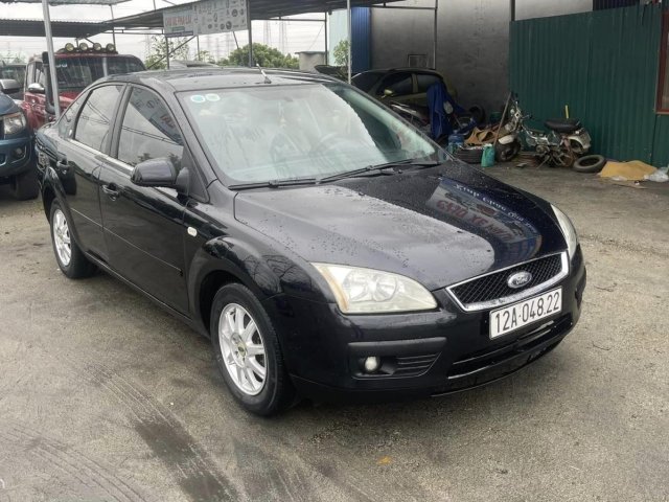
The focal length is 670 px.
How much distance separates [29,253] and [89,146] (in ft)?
6.93

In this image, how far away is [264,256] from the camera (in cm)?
287

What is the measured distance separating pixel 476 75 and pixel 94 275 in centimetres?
1140

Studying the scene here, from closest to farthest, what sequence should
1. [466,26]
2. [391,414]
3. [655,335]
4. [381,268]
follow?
[381,268] → [391,414] → [655,335] → [466,26]

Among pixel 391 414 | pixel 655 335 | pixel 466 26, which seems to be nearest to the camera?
pixel 391 414

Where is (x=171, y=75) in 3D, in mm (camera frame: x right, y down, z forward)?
(-983, -1059, 4023)

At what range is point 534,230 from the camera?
3.13 meters

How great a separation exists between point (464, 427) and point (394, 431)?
0.32 m

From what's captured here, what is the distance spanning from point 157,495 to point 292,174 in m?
1.68

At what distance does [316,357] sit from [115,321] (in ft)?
7.26

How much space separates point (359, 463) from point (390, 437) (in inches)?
9.6

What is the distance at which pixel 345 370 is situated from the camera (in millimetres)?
2695

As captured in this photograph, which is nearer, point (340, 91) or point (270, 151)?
point (270, 151)

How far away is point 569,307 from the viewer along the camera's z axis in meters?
3.13

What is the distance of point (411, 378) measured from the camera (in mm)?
2723

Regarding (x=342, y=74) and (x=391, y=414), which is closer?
(x=391, y=414)

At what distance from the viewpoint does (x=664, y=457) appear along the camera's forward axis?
2.77 metres

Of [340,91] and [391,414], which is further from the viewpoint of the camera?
[340,91]

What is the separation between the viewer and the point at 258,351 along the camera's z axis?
3061mm

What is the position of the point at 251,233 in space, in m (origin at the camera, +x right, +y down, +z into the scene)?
(-0.37, -0.08, 2.98)

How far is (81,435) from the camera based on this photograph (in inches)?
122

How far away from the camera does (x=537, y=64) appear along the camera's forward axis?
34.9 ft

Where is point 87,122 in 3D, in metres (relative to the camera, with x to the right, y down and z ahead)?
(-1.76, -0.91, 4.75)
